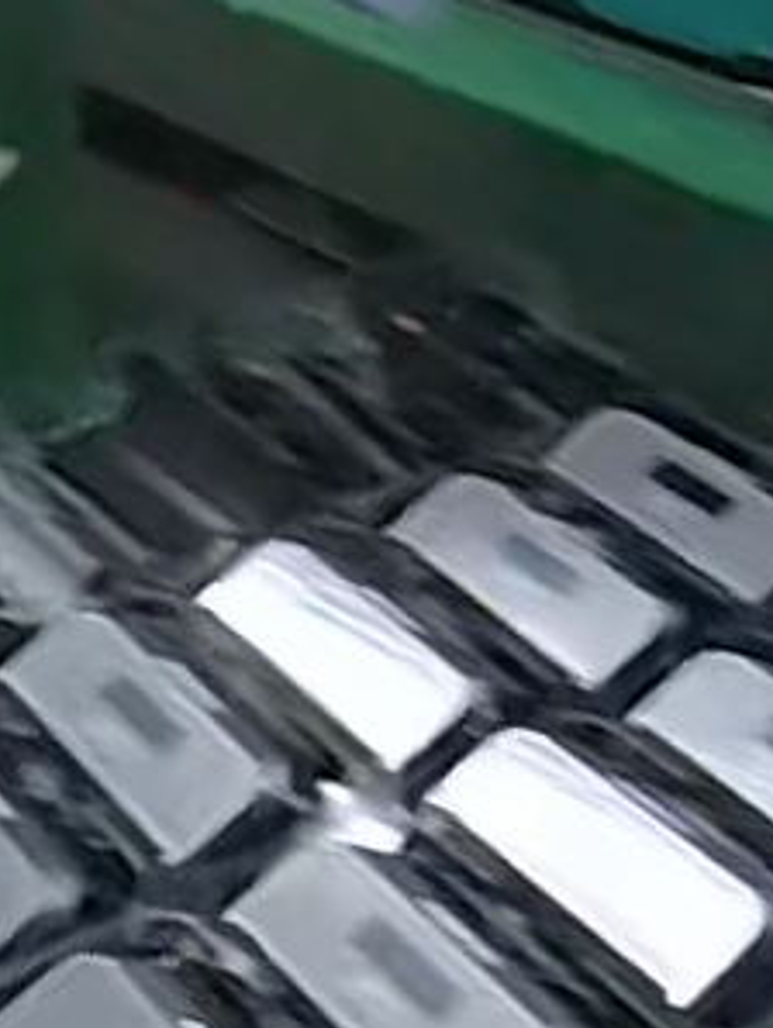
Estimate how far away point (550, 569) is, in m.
0.50
